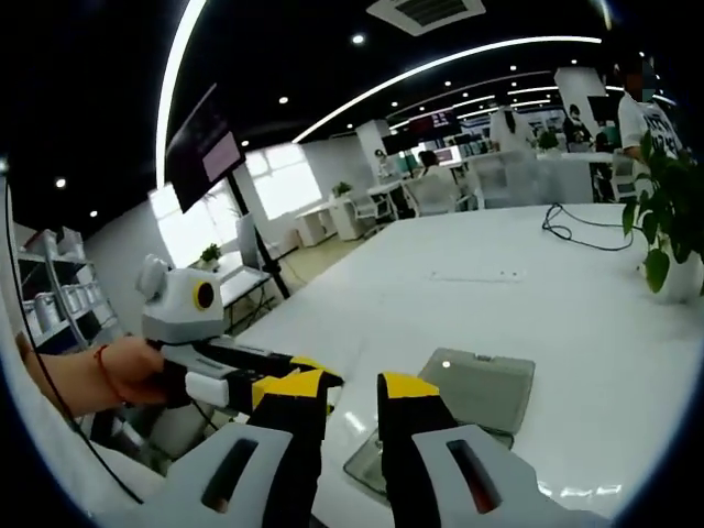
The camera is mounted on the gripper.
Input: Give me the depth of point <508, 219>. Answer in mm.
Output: 754 mm
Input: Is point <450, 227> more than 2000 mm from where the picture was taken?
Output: no
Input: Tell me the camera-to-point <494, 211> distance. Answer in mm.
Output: 882 mm
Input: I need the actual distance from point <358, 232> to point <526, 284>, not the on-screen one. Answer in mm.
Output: 3619 mm
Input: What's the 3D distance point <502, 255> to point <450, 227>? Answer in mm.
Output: 377 mm
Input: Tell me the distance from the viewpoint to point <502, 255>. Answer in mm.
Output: 554 mm
